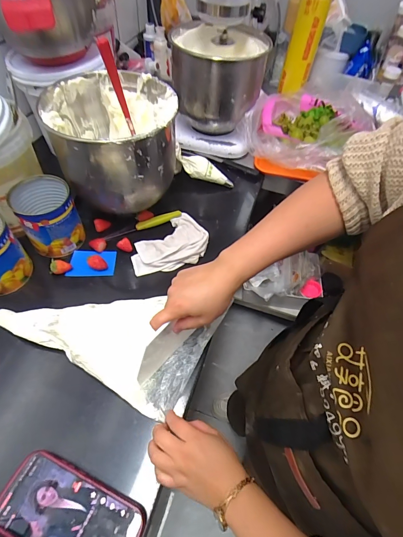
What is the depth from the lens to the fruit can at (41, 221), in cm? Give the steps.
Edge pixels: (26, 179), (70, 255)
Real span across the line of sight ~ 16.3 cm
Span in pixels = sqrt((70 - 26)**2 + (255 - 179)**2) = 88 px
Focal length ~ 300 px
Depth = focal length * real span / span in pixels = 300 * 16.3 / 88 = 55.6 cm
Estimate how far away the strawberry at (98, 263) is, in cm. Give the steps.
Edge pixels: (87, 263), (106, 263)
Real span across the line of sight ~ 3.6 cm
Span in pixels = 106 - 87 = 19 px
Depth = focal length * real span / span in pixels = 300 * 3.6 / 19 = 56.8 cm
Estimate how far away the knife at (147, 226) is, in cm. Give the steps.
Edge pixels: (104, 238), (181, 212)
Real span across the line of sight ~ 17.2 cm
Span in pixels = sqrt((181 - 104)**2 + (238 - 212)**2) = 81 px
Depth = focal length * real span / span in pixels = 300 * 17.2 / 81 = 63.7 cm
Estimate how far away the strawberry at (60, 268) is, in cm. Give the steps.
Edge pixels: (49, 267), (72, 267)
Real span across the line of sight ~ 4.1 cm
Span in pixels = 72 - 49 = 23 px
Depth = focal length * real span / span in pixels = 300 * 4.1 / 23 = 53.5 cm
